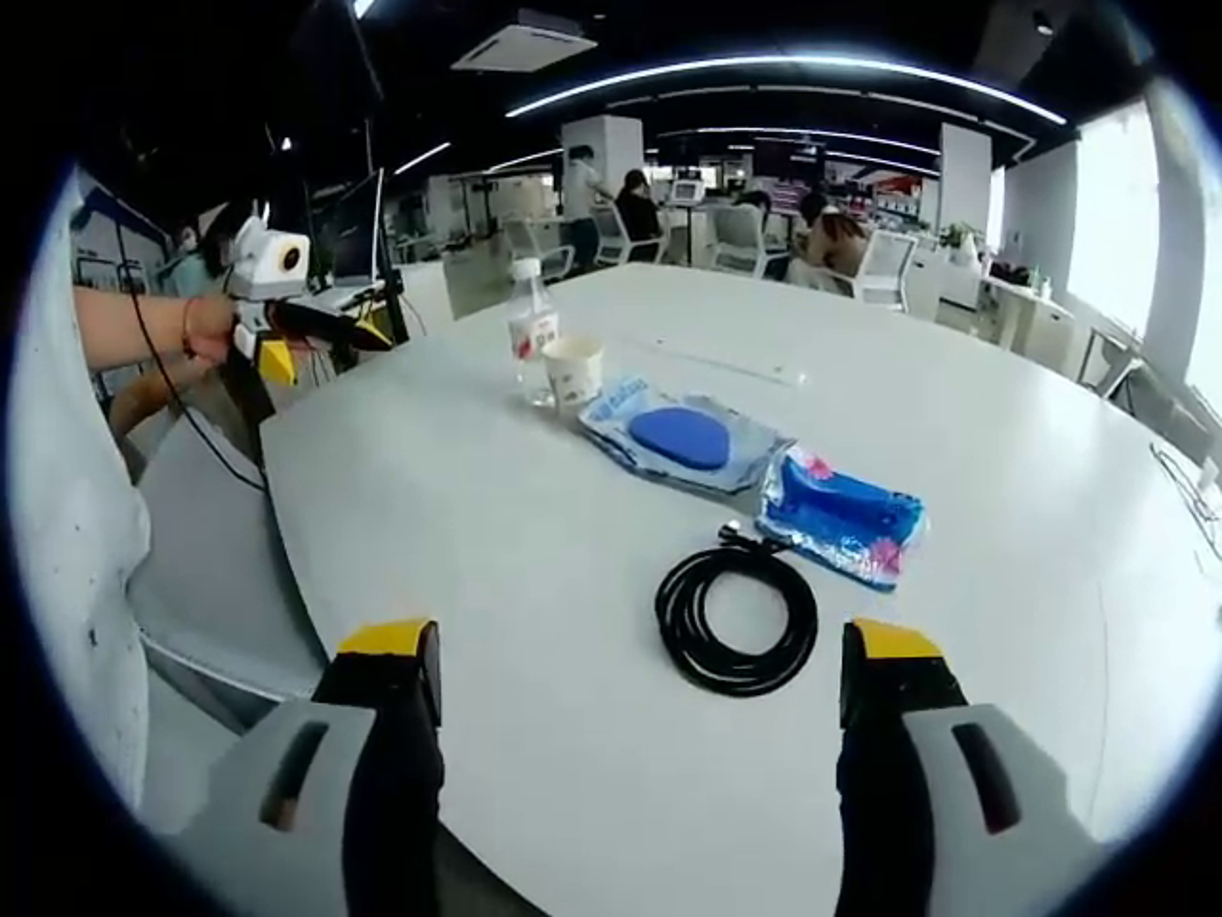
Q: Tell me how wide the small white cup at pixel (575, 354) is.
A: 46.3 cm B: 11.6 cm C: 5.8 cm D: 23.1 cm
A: C
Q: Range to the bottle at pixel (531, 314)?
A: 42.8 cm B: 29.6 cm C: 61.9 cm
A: A
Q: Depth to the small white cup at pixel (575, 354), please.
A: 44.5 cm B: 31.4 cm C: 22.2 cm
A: A
